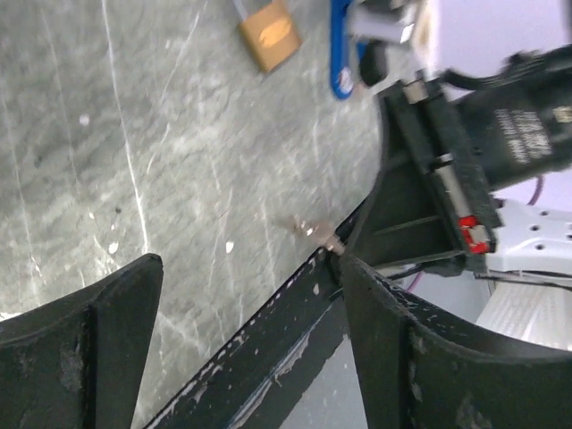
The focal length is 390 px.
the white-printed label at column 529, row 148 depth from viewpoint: 0.194 m
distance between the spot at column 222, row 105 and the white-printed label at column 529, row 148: 0.249 m
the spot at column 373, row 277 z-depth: 0.117 m
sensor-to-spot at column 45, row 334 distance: 0.071 m
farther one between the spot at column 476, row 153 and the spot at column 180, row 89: The spot at column 180, row 89
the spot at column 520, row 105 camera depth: 0.191 m
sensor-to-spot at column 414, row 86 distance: 0.193 m
